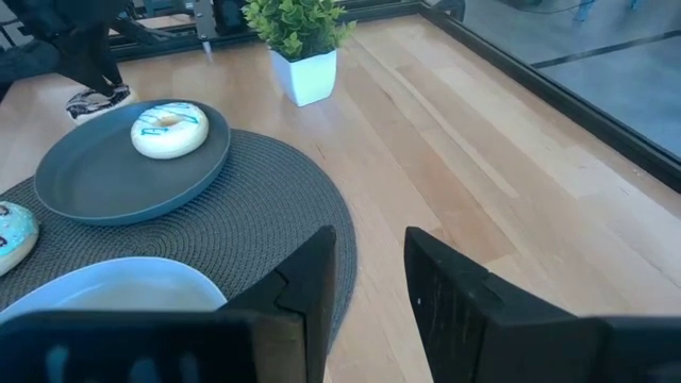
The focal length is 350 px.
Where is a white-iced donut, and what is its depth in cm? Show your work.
Pixel: (168, 132)
Edges: (132, 138), (207, 124)
Apparent size = sqrt((207 - 132)^2 + (138 - 124)^2) = 76 px
Actual size ≈ 8.1 cm
Depth = focal length * actual size / apparent size = 350 * 8.1 / 76 = 37.3 cm
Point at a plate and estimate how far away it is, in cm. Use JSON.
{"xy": [104, 186], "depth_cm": 36.7}
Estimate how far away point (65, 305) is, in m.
0.264
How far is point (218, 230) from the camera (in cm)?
32.3
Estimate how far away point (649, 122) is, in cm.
194.8
